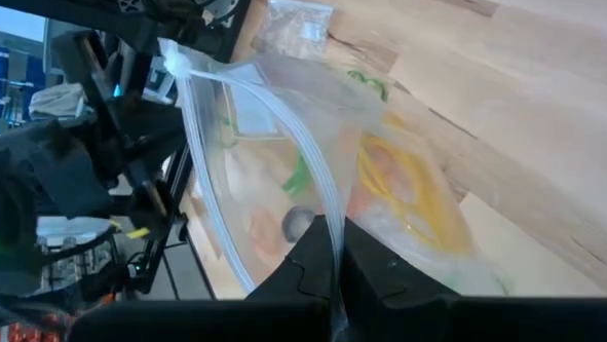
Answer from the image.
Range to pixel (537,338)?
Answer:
Roughly 3.6 centimeters.
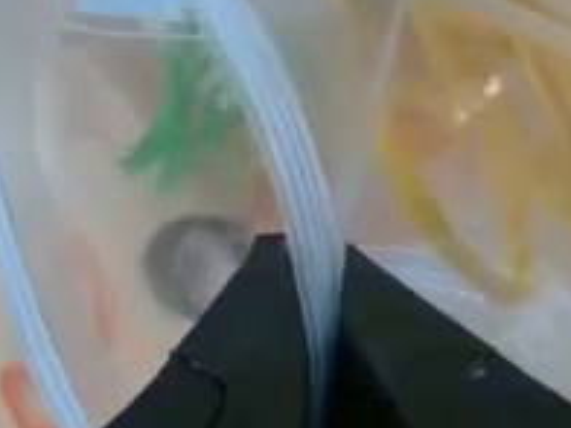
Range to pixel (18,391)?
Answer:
Roughly 49.4 centimeters.
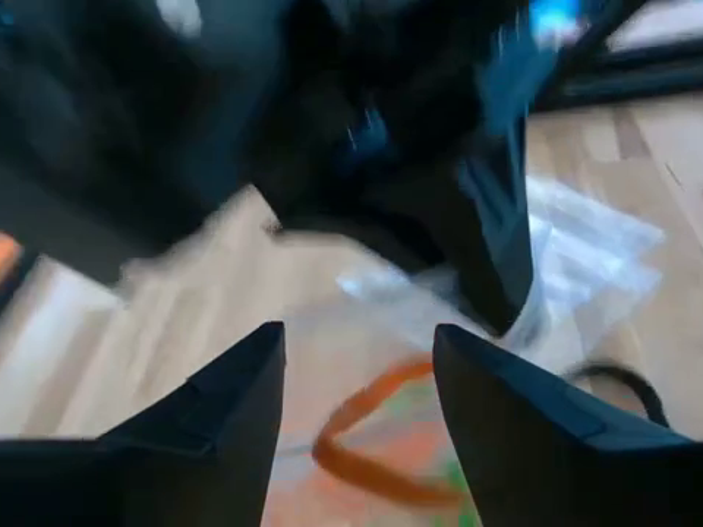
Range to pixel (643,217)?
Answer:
Roughly 36.2 centimeters.
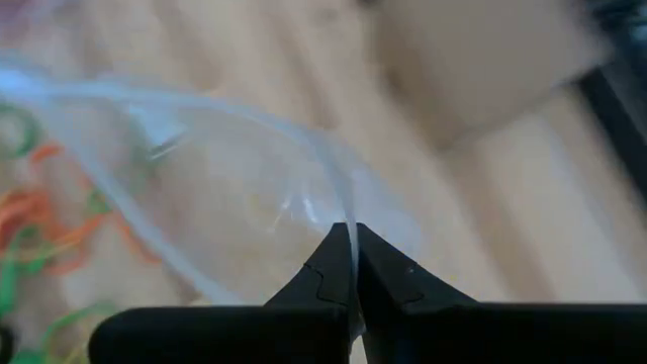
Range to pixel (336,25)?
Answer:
Roughly 25.3 centimeters.
